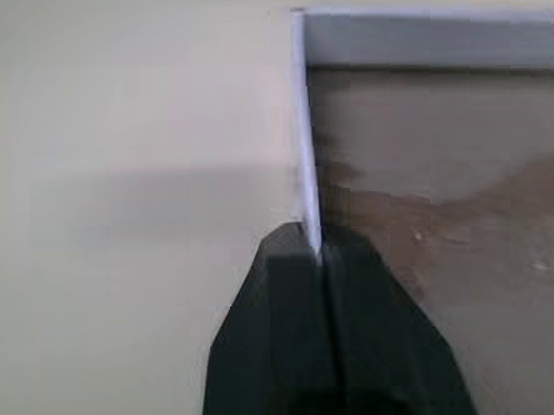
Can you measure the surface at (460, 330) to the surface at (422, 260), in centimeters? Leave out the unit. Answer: 1.6
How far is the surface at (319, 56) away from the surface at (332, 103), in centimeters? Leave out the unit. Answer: 1.1
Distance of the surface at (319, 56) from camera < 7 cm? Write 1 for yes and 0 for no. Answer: 0
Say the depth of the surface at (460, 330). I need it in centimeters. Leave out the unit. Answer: 9.9
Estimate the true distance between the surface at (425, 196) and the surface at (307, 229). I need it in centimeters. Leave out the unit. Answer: 3.5
